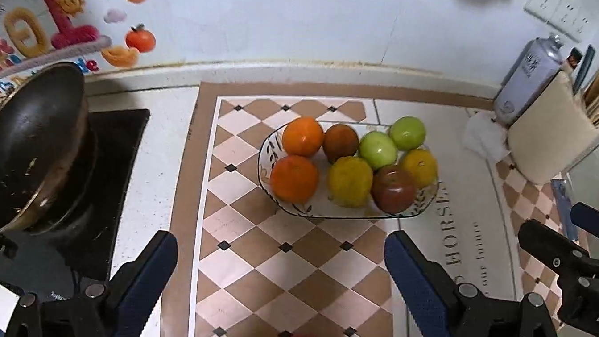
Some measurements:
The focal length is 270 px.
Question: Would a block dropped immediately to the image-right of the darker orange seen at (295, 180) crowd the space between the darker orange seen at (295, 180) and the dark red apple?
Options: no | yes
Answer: yes

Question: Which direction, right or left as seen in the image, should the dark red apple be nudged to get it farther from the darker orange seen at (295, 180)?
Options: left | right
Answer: right

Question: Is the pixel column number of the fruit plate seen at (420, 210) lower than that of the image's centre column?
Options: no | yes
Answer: no

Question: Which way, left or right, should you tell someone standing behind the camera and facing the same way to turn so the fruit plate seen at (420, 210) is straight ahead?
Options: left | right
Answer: right

